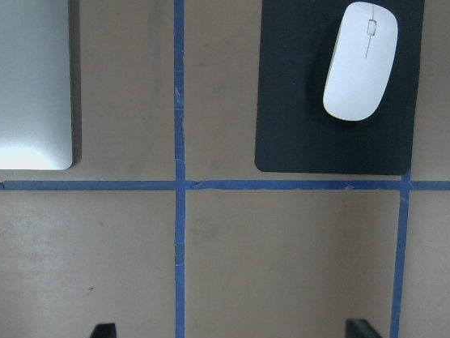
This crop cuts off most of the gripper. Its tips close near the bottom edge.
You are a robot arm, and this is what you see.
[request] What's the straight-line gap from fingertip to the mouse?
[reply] approx 31.2 centimetres
